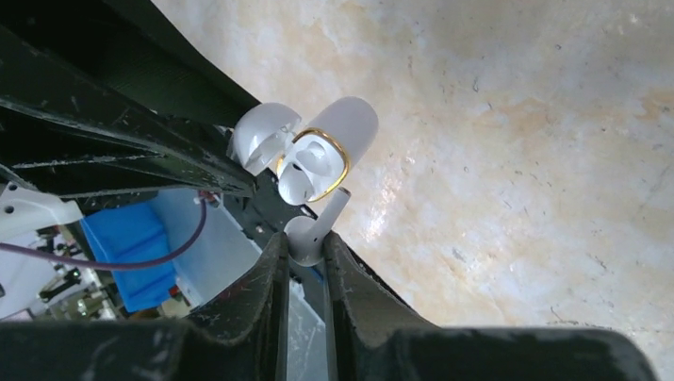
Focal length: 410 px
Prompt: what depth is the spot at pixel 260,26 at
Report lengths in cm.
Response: 30.4 cm.

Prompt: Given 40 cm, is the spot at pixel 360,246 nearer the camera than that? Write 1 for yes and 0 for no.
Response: 1

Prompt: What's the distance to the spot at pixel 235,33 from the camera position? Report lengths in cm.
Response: 33.3 cm.

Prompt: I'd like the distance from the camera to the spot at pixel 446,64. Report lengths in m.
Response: 0.205 m.

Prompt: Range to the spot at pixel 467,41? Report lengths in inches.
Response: 7.6 in.

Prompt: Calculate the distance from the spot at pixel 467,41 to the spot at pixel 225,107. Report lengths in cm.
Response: 11.8 cm.

